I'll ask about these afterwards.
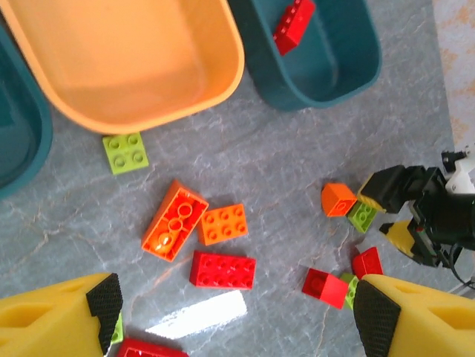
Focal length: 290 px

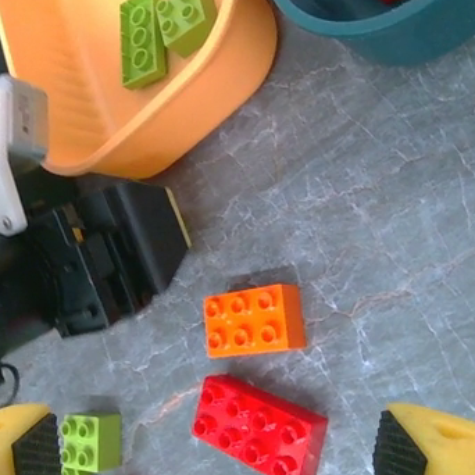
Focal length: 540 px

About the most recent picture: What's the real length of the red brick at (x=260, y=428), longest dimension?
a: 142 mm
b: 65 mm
b
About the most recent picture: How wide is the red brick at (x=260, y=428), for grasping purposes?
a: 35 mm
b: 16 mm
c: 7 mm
a
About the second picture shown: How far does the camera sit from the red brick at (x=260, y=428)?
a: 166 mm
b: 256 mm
b
